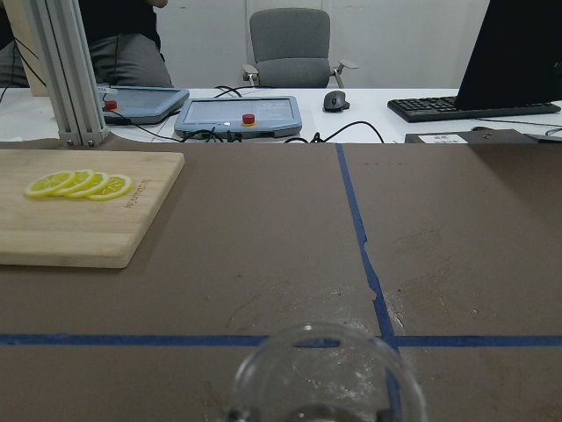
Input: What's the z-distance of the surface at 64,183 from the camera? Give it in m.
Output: 0.480 metres
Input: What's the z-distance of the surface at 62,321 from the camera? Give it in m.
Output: 0.338 metres
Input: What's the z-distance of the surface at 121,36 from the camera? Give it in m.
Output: 1.468 metres
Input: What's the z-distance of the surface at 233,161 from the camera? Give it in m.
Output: 0.600 metres
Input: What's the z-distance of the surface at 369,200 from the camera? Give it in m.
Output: 0.509 metres
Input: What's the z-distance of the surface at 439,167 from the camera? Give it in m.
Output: 0.587 metres
